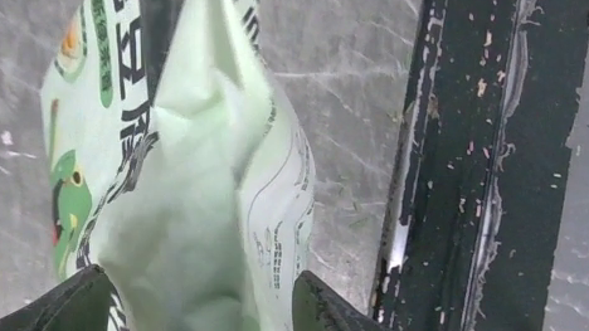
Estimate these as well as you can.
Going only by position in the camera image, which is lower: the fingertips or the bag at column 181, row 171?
In the camera image, the fingertips appear lower than the bag at column 181, row 171.
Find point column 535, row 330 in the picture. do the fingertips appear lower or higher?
In the picture, the fingertips appear higher than point column 535, row 330.
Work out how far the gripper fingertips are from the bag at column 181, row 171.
5.1 cm from the fingertips.
